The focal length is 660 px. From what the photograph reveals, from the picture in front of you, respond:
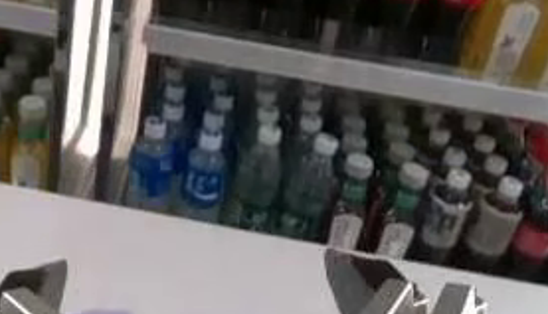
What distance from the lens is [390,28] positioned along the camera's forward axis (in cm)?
89.1

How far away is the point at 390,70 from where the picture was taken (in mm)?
879

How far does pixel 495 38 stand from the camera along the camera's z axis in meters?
0.892

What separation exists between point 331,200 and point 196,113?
25.2 centimetres

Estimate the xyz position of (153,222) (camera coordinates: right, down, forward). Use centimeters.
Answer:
(-7.0, 3.8, 37.4)

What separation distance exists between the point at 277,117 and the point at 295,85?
0.452ft

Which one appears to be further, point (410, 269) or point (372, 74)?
point (372, 74)

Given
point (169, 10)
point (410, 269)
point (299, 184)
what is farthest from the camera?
point (299, 184)

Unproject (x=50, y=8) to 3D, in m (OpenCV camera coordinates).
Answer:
(-0.300, -0.199, 0.842)

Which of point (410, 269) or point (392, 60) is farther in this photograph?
point (392, 60)

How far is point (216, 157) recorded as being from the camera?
0.956 meters

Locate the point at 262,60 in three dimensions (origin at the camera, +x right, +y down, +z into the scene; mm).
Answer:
(-18, -129, 872)

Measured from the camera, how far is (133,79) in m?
0.857

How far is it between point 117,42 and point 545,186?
63.2 cm

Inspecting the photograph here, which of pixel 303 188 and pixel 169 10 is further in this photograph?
pixel 303 188

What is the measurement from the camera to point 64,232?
347 millimetres

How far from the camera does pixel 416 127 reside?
1128mm

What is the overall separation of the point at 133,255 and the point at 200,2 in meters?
0.588

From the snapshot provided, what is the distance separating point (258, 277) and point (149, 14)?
55.6 centimetres

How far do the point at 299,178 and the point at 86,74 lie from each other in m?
0.346

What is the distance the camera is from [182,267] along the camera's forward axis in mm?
347

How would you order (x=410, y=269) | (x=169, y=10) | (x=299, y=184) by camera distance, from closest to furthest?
(x=410, y=269), (x=169, y=10), (x=299, y=184)

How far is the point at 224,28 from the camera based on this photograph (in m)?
0.880
